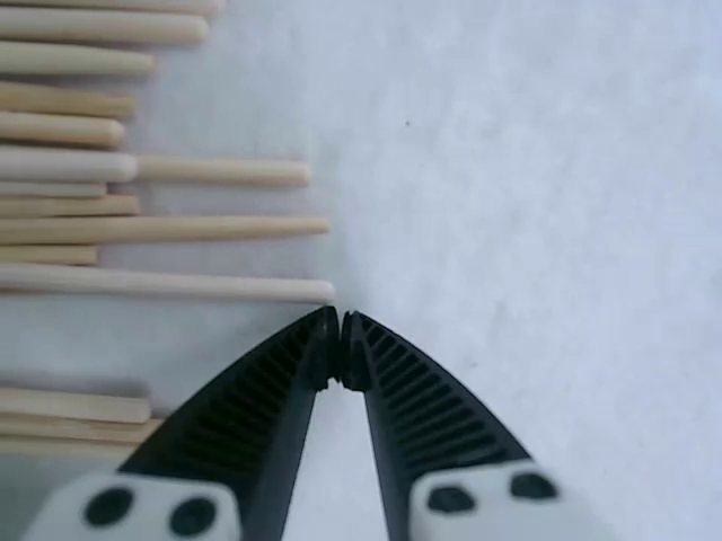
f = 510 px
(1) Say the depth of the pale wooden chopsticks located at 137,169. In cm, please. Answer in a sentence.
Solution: The distance from the camera to the pale wooden chopsticks located at 137,169 is 11 cm.
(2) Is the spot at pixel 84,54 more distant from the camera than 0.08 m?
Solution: yep
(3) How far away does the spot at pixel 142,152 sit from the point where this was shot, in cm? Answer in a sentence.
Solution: Looking through the camera, the spot at pixel 142,152 is about 12 cm away.
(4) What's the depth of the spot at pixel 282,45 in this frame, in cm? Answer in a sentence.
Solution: The z-distance from the camera to the spot at pixel 282,45 is 12 cm.
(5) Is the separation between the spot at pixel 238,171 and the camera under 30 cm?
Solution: yep
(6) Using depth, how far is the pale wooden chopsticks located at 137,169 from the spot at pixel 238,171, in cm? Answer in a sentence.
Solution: From the pale wooden chopsticks located at 137,169 to the spot at pixel 238,171 it is 2 cm.
